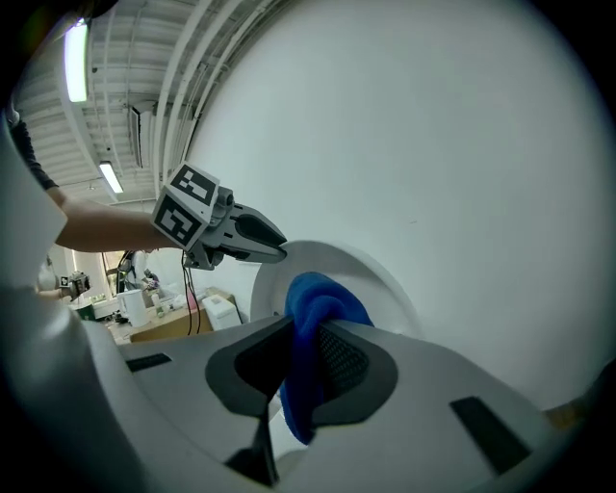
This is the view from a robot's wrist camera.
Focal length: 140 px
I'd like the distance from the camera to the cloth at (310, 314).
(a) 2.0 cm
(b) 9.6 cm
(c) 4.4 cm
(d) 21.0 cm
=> b
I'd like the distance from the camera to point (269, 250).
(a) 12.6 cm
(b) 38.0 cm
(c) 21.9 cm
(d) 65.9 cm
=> c
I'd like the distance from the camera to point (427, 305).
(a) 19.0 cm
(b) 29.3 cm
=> b
